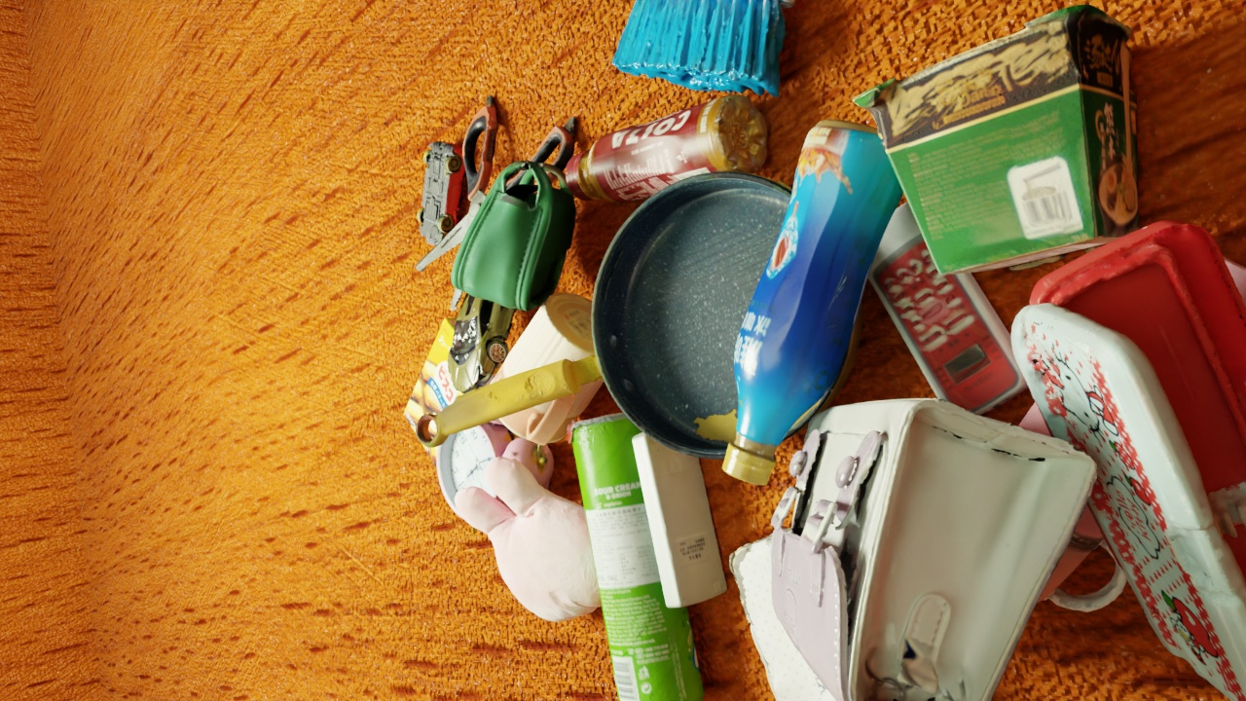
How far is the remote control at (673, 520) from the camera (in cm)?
68.7
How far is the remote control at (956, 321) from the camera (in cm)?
54.7
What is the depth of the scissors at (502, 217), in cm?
83.7
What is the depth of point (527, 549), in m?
0.759
